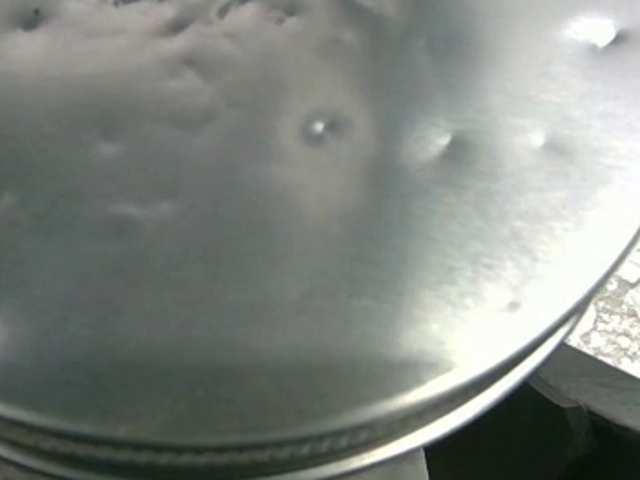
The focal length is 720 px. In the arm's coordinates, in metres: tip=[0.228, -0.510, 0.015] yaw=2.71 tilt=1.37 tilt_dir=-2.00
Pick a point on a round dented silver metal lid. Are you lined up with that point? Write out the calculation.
Round dented silver metal lid: at (192, 101)
Where the gripper would land if lowered vertically: (212, 283)
Offset right in the image ~ 0.002 m
Offset up in the image ~ -0.020 m (measured in the arm's xy plane; from this camera angle, the point appears above the landing spot)
Image right, in the arm's axes = (cos(yaw), sin(yaw)) = (cos(2.71), sin(2.71)) = (-0.908, 0.418)
Image up, in the arm's axes = (-sin(yaw), cos(yaw)) = (-0.418, -0.908)
Move = offset right * image right + offset up * image up = 0.002 * (-0.908, 0.418) + (-0.020) * (-0.418, -0.908) = (0.007, 0.019) m
New position = tip + move = (0.228, -0.510) + (0.007, 0.019) = (0.235, -0.491) m
Distance to move = sqrt(0.007**2 + 0.019**2) = 0.02025 m
Lined up (within 0.02 m)? 0.02025 >= 0.02, so no
